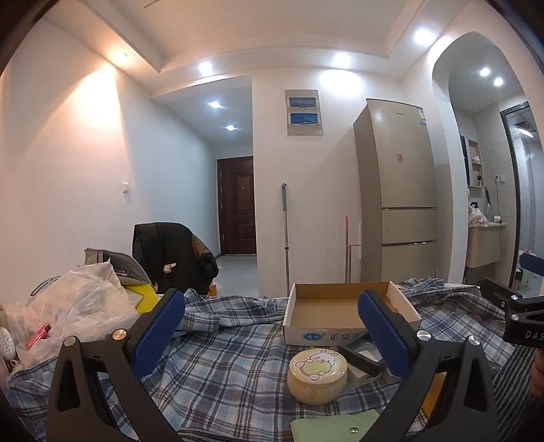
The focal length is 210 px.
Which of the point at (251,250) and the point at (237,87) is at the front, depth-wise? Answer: the point at (237,87)
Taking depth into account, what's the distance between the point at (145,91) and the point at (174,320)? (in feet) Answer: 9.0ft
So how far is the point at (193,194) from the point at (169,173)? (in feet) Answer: 2.7ft
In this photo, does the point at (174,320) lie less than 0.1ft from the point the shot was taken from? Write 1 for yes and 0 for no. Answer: 0
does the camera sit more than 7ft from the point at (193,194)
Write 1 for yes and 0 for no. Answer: 1
